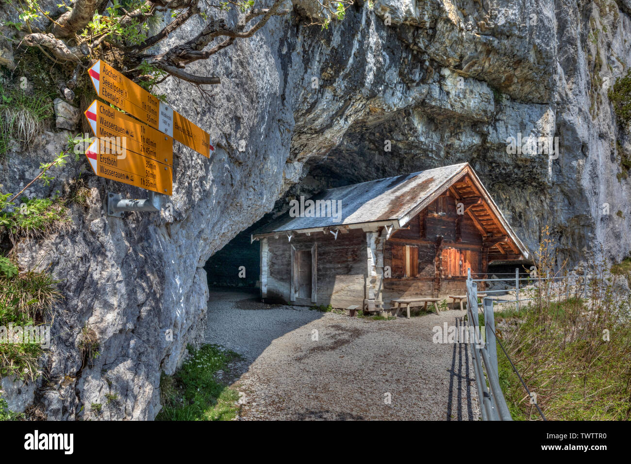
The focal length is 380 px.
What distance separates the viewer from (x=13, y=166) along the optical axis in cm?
395

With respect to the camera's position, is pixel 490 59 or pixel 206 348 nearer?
pixel 206 348

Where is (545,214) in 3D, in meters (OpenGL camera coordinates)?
(13.20, 1.02, -22.08)

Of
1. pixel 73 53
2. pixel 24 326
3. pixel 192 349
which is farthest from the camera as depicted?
pixel 192 349

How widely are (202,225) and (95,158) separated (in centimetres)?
386

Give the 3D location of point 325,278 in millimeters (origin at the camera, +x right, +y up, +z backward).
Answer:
(388, -1828, -15000)

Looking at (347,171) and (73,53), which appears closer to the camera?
(73,53)

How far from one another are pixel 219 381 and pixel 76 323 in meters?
3.66

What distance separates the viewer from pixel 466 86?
18.5 m

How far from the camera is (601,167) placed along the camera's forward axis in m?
23.0

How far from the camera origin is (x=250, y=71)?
8727mm

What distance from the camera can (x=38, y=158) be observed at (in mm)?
4117

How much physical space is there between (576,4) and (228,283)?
25695mm

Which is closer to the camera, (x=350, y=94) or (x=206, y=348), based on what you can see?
(x=206, y=348)

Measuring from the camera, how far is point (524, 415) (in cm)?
580

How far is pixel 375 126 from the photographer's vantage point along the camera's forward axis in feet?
60.6

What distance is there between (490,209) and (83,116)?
1516 centimetres

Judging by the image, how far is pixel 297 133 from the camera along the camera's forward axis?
14227 mm

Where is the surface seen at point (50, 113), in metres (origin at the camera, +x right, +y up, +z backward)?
(-2.90, 1.29, -4.21)

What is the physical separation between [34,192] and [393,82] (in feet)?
48.4

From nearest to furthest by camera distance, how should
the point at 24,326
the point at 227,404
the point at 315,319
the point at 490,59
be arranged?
the point at 24,326, the point at 227,404, the point at 315,319, the point at 490,59

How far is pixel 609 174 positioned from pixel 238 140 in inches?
1001

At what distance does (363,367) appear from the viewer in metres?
7.85
